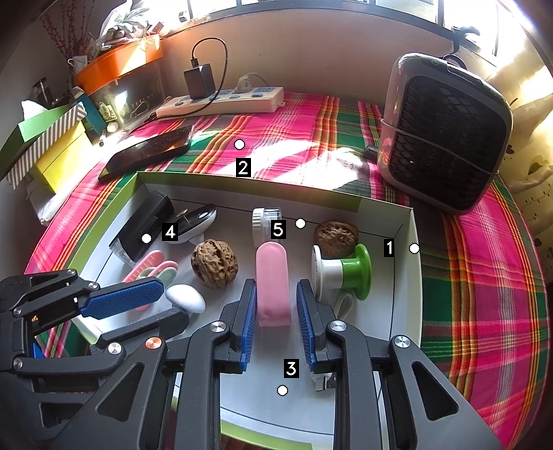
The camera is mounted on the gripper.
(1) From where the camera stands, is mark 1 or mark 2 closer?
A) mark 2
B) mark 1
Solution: B
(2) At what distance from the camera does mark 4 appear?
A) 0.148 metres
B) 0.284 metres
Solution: A
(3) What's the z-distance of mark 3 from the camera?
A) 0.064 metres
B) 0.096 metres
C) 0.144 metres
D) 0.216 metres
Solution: B
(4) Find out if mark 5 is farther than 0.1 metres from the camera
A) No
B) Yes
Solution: B
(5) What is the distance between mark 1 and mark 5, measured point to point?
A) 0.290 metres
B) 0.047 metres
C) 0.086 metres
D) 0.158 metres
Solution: C
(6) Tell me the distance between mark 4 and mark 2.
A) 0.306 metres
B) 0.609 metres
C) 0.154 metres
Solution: C
